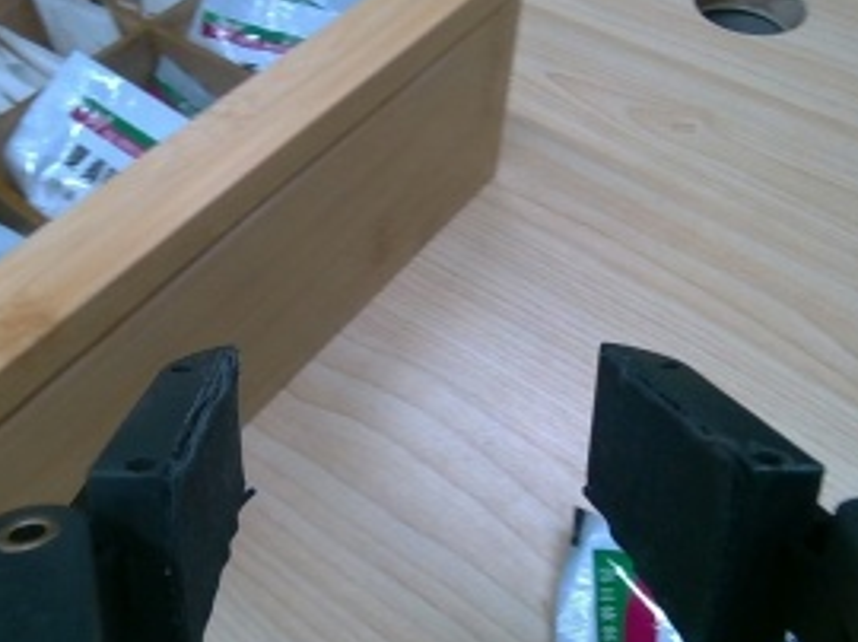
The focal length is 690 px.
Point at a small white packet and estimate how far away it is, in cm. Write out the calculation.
Pixel: (93, 119)
Endpoints: (13, 173), (131, 87)
Size in the image = sqrt((131 - 13)^2 + (173 - 87)^2) = 146 px
Real size: about 4.1 cm
Depth = focal length * real size / size in the image = 690 * 4.1 / 146 = 19.4 cm
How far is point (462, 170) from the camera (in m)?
0.243
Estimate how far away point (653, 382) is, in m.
0.086
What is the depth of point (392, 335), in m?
0.232
